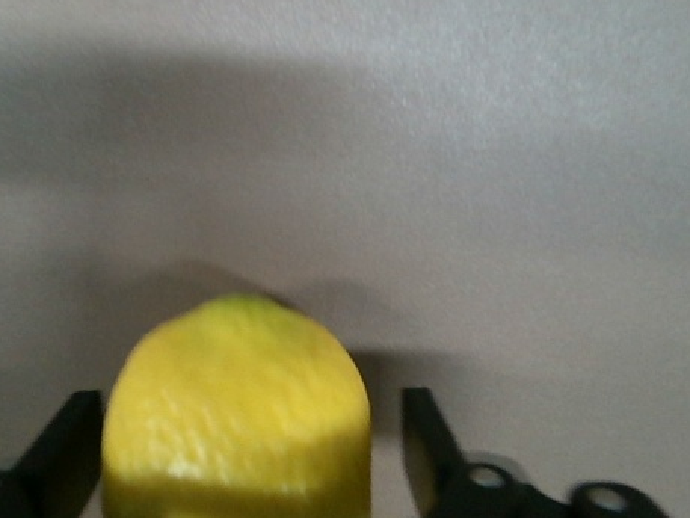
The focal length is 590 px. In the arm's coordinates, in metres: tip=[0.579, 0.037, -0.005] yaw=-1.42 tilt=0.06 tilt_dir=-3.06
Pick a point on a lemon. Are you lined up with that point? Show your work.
Lemon: at (234, 429)
Where the gripper would land: (253, 403)
Error right in the picture ~ 0.000 m
Error up in the picture ~ 0.023 m, after correcting for the viewing angle (in raw pixels, the point is below the landing spot)
Picture right, in the arm's axes = (cos(yaw), sin(yaw)) = (cos(-1.42), sin(-1.42)) = (0.150, -0.989)
Picture up, in the arm's axes = (-sin(yaw), cos(yaw)) = (0.989, 0.150)
Move = error right * picture right + error up * picture up = 0.000 * (0.150, -0.989) + 0.023 * (0.989, 0.150) = (0.023, 0.003) m
New position = tip + move = (0.579, 0.037) + (0.023, 0.003) = (0.602, 0.040) m
Distance to move = sqrt(0.023**2 + 0.003**2) = 0.023 m
Lined up (within 0.02 m)? 0.023 >= 0.02, so no
